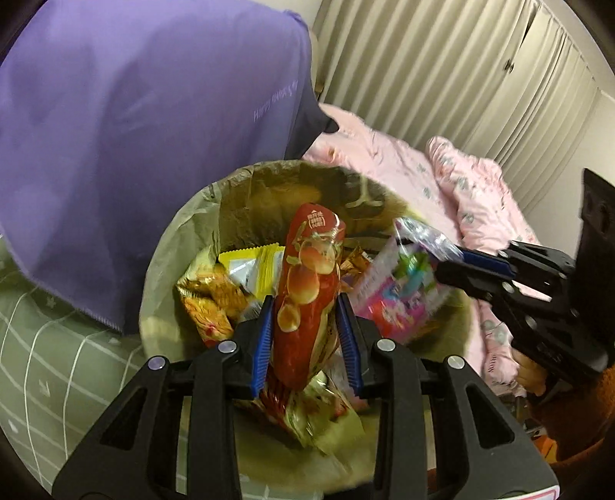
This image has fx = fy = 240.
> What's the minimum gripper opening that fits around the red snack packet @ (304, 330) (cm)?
2.7 centimetres
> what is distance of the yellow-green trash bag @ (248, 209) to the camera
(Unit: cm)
18.0 centimetres
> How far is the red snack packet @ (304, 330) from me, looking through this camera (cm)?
10.3 centimetres
